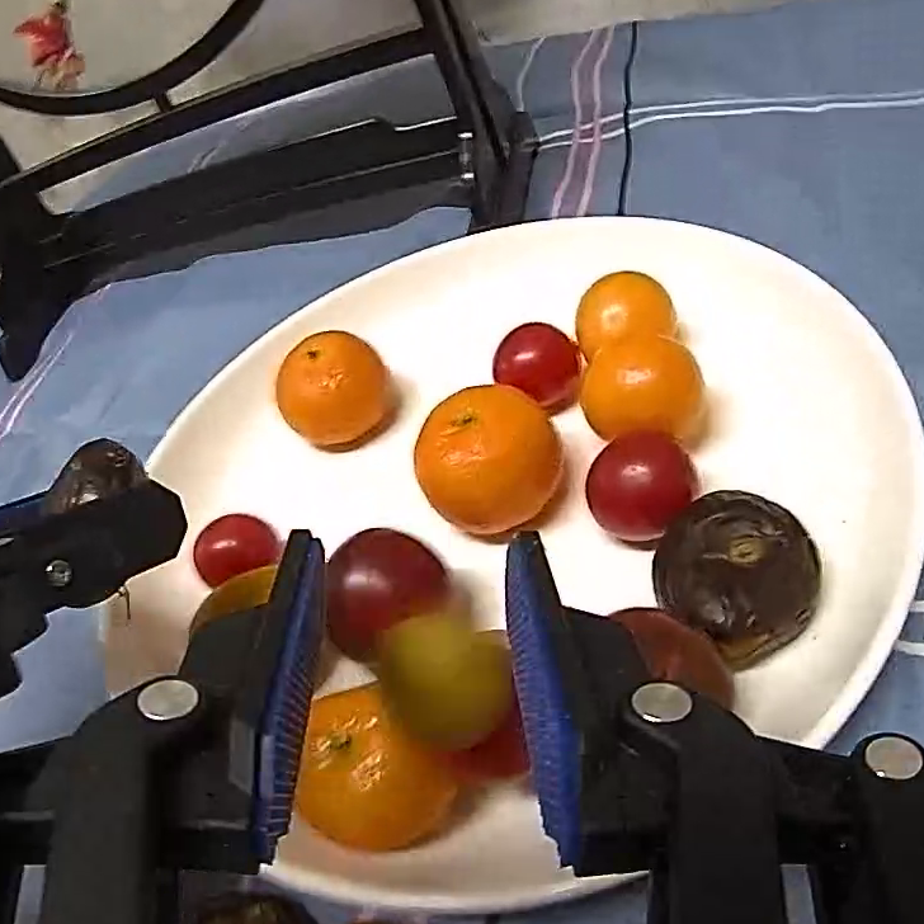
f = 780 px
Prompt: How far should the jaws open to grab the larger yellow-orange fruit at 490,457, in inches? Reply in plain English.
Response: The larger yellow-orange fruit at 490,457: about 1.7 inches.

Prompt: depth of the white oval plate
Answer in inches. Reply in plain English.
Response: Around 8.7 inches.

